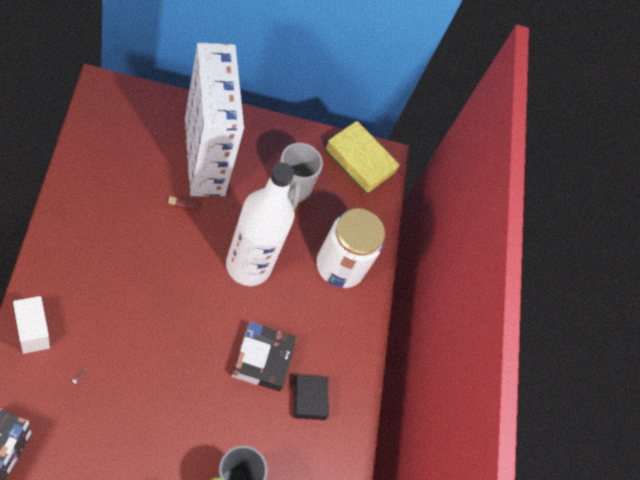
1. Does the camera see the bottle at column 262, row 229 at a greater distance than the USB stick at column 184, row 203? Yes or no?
No.
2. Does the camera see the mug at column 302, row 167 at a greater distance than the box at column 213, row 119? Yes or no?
Yes.
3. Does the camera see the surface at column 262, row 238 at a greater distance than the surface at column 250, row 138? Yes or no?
No.
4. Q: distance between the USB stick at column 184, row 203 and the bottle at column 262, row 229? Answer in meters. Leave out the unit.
0.25
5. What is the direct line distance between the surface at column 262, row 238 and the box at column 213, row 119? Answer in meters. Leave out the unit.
0.19
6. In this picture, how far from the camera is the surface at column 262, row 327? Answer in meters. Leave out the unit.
1.39
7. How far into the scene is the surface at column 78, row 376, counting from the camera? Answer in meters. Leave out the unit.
1.32
